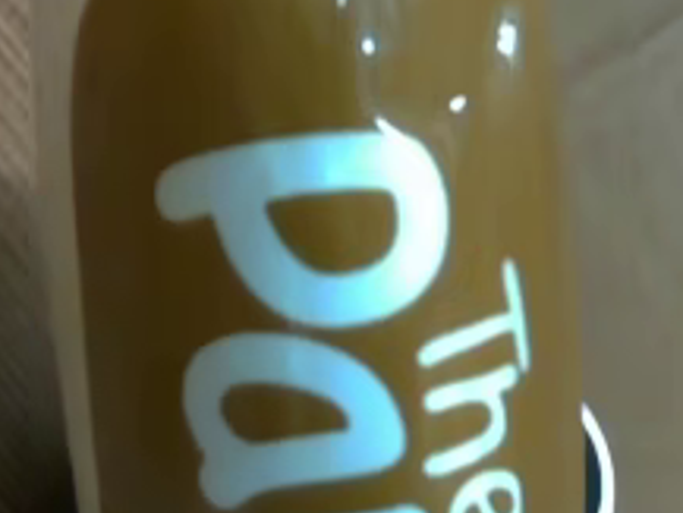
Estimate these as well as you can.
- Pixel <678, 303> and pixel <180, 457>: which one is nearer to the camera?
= pixel <180, 457>
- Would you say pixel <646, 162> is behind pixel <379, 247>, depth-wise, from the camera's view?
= yes
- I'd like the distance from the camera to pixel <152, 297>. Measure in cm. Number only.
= 6.4
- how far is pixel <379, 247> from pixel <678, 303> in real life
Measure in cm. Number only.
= 21.4
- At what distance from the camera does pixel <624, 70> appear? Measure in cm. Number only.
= 24.6
